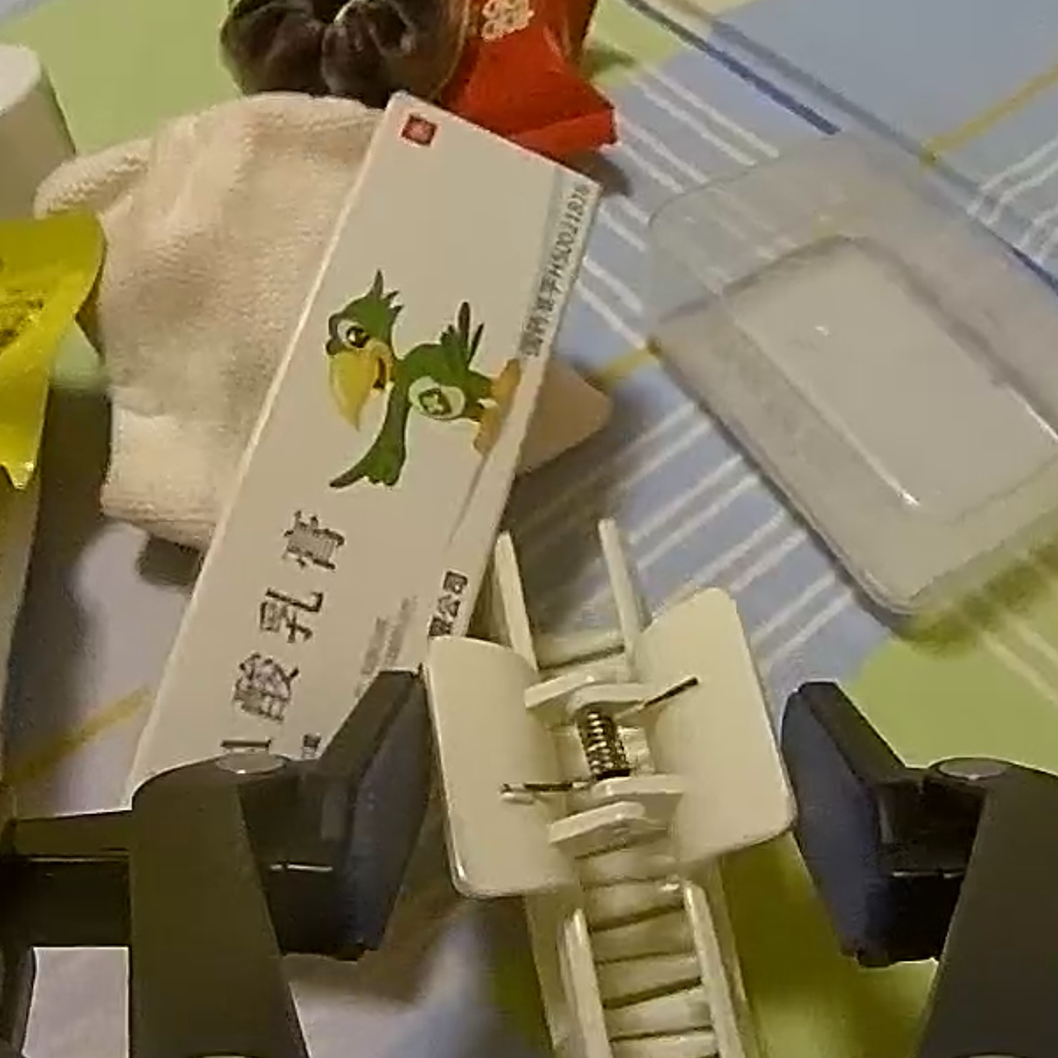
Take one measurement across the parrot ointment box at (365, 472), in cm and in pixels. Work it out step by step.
Real size ≈ 3.8 cm
Edge pixels: (252, 434), (498, 517)
Size in pixels = √((498 − 252)² + (517 − 434)²) = 260 px
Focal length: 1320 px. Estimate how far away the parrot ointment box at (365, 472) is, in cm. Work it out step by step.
Depth = focal length × real size ÷ size in pixels = 1320 × 3.8 ÷ 260 = 19.3 cm
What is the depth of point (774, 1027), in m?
0.175
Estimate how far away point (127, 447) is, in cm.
21.7
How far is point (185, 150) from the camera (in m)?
0.218
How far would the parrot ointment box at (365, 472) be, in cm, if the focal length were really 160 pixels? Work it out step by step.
Depth = focal length × real size ÷ size in pixels = 160 × 3.8 ÷ 260 = 2.3 cm
